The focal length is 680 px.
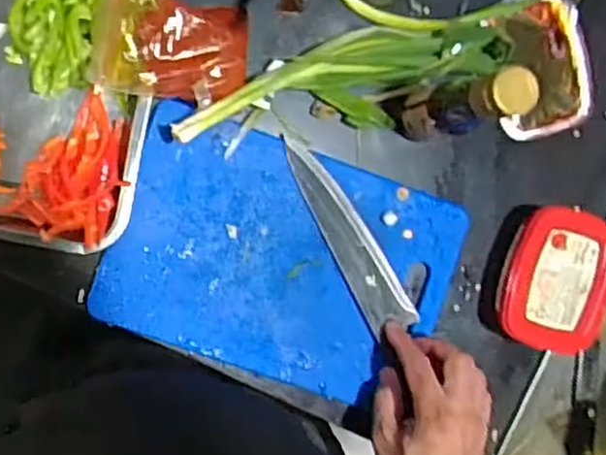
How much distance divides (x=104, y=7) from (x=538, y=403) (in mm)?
529

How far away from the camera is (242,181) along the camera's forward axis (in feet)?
1.922

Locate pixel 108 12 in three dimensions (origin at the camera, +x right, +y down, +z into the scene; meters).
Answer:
(-0.150, -0.166, 0.507)

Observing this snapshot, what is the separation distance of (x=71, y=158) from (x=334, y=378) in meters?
0.298

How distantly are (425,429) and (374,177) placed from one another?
214 mm

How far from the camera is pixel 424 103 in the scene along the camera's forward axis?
1.868 feet

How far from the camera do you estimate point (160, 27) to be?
1.711 feet

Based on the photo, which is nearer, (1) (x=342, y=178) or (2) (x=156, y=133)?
(2) (x=156, y=133)

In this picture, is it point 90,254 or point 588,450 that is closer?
point 90,254

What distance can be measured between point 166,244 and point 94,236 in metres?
0.064

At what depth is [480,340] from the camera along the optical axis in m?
0.657

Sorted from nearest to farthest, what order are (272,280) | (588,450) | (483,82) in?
(483,82) < (272,280) < (588,450)

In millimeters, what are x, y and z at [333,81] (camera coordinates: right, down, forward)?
(23, -125, 598)

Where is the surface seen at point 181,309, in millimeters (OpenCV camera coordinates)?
(-105, 71, 577)

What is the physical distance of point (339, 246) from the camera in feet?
1.995

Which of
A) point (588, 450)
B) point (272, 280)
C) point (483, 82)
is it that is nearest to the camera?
point (483, 82)

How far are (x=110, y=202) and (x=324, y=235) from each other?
188 millimetres

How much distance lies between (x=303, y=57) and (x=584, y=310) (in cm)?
33.0

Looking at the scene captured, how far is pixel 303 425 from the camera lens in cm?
61.6

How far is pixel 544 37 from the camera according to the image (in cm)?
65.7

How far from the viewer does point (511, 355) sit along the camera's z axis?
0.670 metres

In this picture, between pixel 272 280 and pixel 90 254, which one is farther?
pixel 272 280

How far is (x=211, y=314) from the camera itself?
1.922ft
